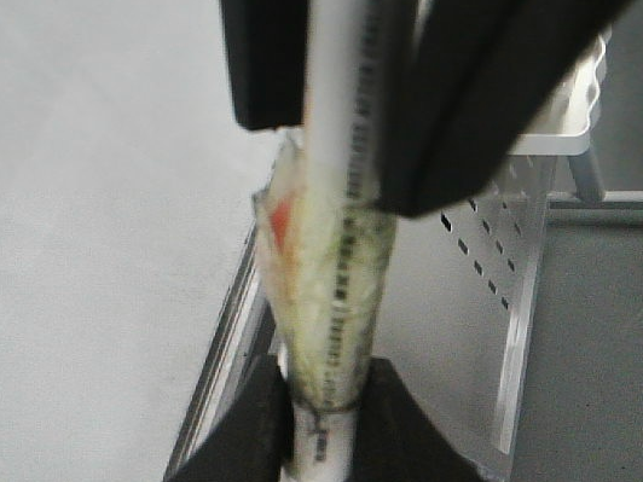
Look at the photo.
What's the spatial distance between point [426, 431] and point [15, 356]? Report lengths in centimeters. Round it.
The distance is about 12 cm.
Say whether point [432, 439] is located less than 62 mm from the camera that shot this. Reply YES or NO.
NO
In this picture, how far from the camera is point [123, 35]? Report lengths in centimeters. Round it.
Maybe 19 cm.
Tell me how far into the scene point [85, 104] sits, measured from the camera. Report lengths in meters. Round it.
Maybe 0.18 m.
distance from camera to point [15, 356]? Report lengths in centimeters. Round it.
About 16 cm.
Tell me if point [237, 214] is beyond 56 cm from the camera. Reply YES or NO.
NO
